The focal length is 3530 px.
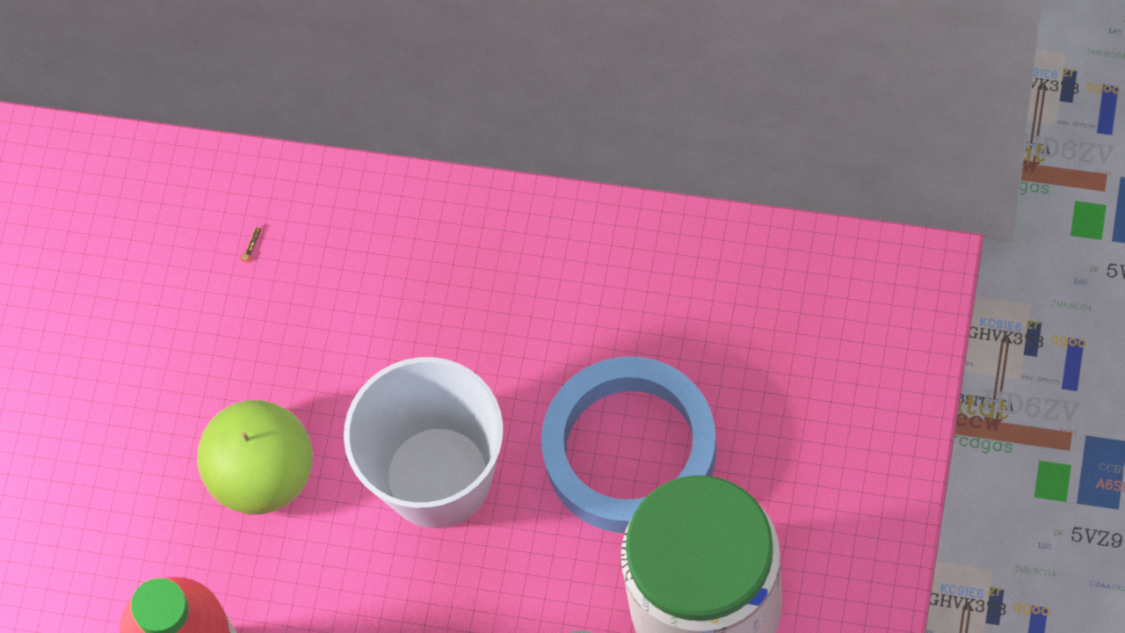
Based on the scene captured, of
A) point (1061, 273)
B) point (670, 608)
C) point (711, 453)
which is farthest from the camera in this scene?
point (1061, 273)

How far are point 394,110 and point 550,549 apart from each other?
910mm

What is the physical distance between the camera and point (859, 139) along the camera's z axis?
280.5cm

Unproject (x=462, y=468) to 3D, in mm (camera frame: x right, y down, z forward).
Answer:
(-59, 90, 2088)

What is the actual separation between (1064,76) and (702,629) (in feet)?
3.845

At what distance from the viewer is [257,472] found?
2040 millimetres

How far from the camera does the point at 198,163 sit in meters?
2.178

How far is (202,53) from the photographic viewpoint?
287.8cm

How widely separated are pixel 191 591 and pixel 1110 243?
3.952 feet

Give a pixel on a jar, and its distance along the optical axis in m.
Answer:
(702,560), 1.935 m

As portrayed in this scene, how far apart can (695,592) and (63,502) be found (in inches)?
16.17

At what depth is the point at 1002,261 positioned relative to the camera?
293.7 cm

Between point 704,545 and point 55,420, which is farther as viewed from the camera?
point 55,420

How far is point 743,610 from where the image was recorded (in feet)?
6.368

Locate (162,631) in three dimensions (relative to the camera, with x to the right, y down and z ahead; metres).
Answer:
(-0.217, 0.171, 1.917)

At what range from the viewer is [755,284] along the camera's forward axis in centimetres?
212.2

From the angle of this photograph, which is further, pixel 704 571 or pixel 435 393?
pixel 435 393

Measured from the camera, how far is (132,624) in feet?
6.379

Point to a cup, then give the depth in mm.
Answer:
(425,440), 2096 mm
